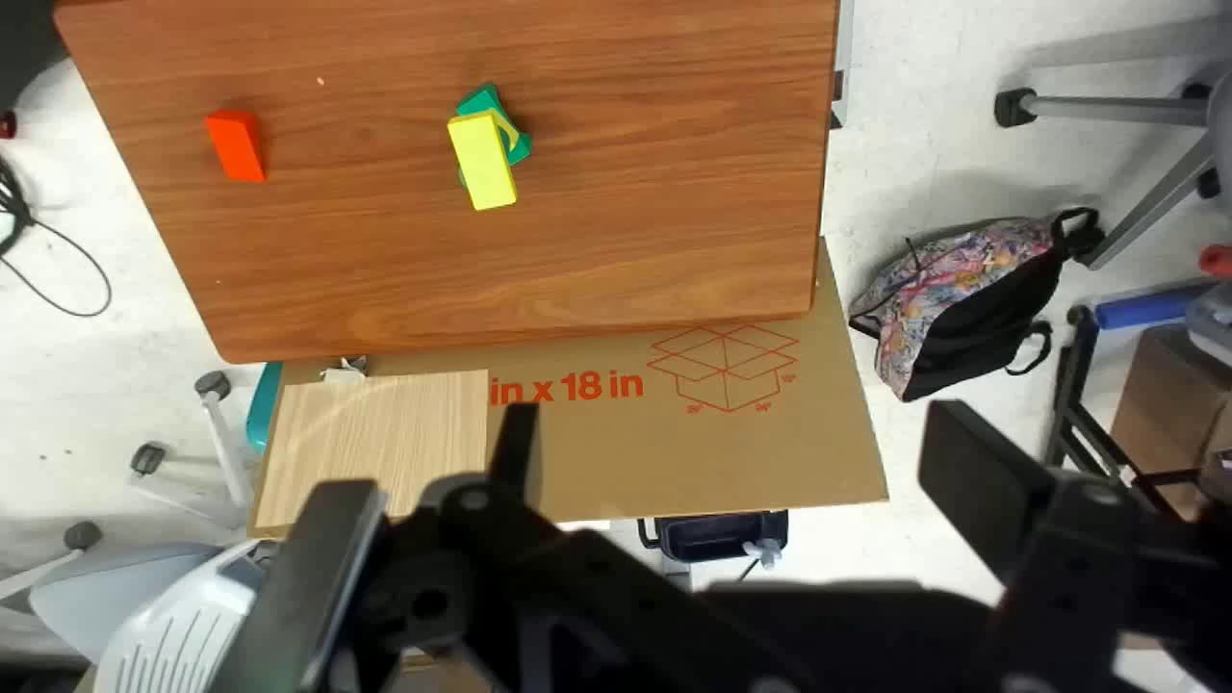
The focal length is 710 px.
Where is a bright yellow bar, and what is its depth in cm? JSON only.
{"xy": [473, 128], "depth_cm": 43.2}
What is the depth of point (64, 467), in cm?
181.8
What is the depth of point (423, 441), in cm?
68.1
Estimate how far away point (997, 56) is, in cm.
123.6
